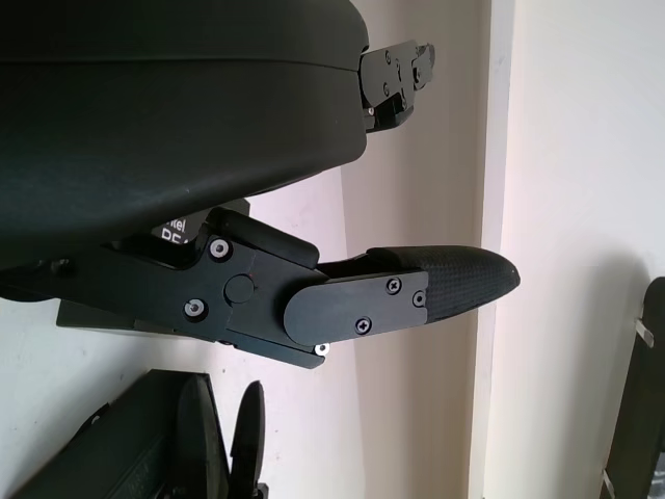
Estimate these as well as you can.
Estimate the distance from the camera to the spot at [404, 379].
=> 0.683 metres.
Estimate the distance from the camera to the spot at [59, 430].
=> 0.179 metres.
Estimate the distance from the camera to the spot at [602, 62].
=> 0.508 metres.
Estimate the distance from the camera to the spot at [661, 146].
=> 0.529 metres.
